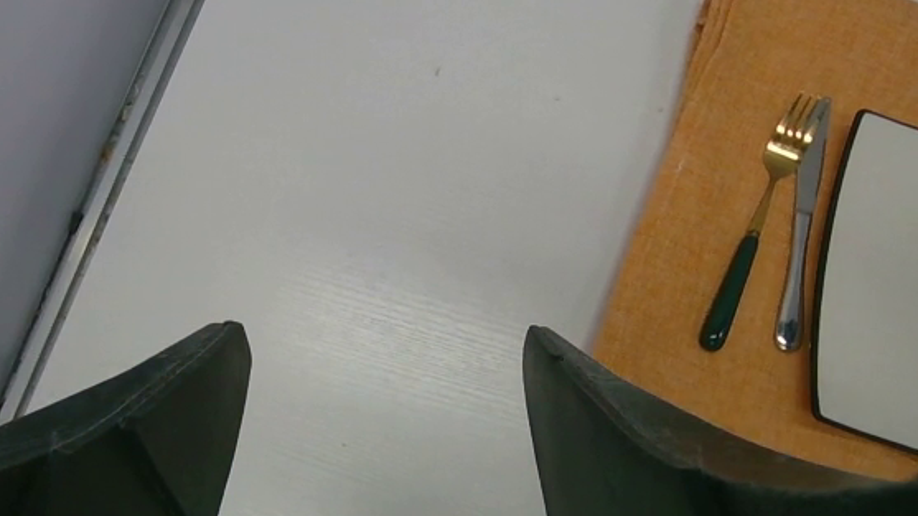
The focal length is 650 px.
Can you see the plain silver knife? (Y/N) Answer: Y
